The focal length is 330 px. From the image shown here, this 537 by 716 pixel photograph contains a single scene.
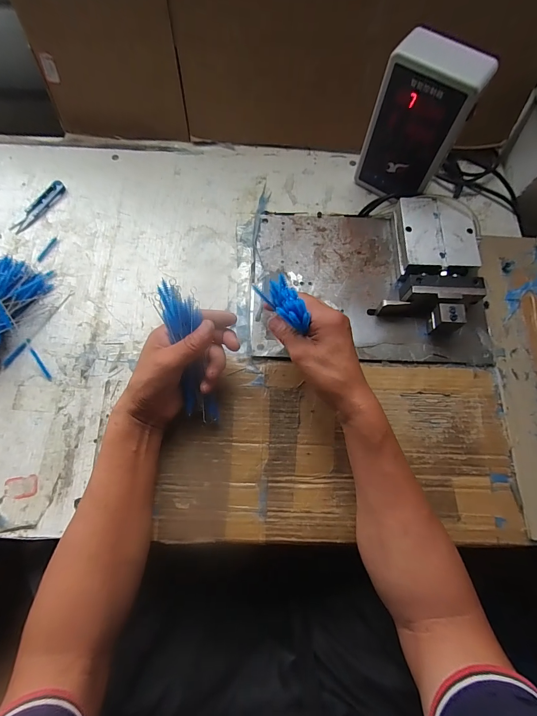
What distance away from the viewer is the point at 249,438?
403mm

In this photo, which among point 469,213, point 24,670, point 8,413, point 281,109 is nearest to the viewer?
point 24,670

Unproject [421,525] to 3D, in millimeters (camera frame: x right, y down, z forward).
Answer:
(144, 157, 313)

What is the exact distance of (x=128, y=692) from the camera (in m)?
0.38

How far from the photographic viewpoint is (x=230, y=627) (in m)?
0.45

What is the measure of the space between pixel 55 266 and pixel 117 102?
292 mm

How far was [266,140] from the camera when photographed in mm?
566

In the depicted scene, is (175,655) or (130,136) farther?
(130,136)

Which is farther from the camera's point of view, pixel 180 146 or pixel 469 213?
pixel 180 146

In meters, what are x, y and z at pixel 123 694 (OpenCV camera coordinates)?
(-0.162, 0.377, 0.373)

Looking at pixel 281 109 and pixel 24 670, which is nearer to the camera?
pixel 24 670

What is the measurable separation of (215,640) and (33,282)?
1.754 feet

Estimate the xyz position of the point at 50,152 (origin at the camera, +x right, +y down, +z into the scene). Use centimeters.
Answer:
(-36.7, -34.5, 56.0)

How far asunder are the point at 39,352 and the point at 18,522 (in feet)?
0.66

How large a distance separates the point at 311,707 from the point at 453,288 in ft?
1.67

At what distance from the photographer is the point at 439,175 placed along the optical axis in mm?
551

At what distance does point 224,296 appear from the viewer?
47.2 cm

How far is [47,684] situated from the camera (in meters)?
0.27

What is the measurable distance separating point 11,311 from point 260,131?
18.46 inches

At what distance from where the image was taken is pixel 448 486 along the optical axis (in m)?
0.39

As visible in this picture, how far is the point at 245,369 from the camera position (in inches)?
16.95

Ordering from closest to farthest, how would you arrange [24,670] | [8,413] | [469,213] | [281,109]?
1. [24,670]
2. [8,413]
3. [469,213]
4. [281,109]

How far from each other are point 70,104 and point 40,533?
64.1cm
